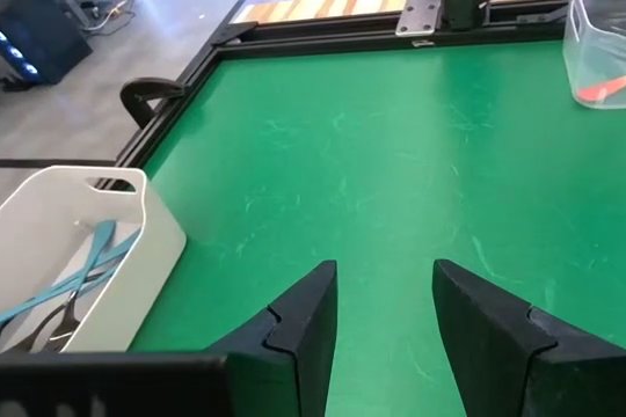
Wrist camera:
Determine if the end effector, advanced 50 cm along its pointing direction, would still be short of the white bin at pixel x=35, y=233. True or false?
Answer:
false
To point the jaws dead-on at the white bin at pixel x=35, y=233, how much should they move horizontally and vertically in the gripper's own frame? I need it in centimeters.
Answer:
left: 30.9 cm, then down: 8.3 cm
